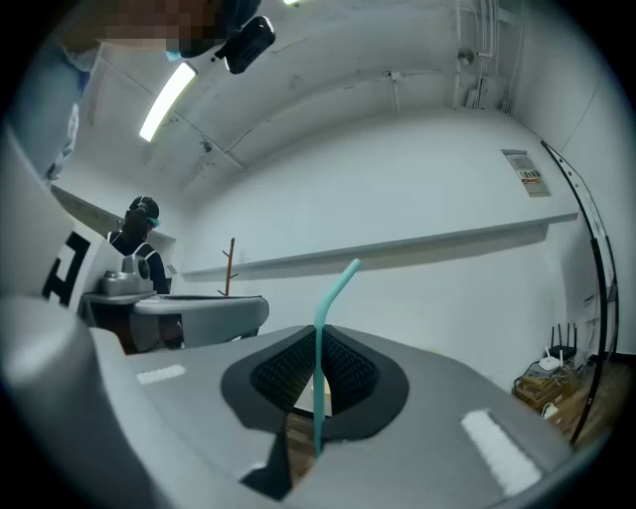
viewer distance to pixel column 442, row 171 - 35 in
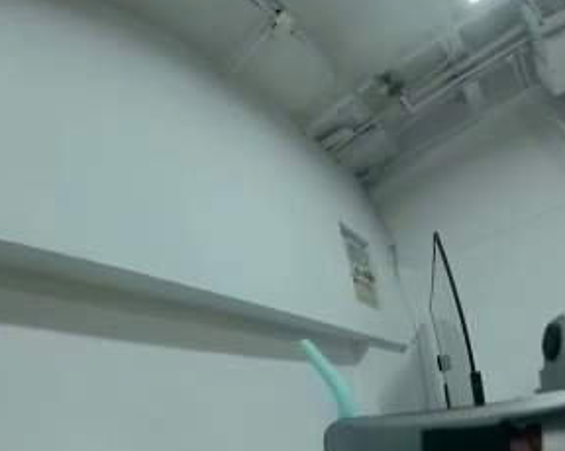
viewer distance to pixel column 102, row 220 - 27 in
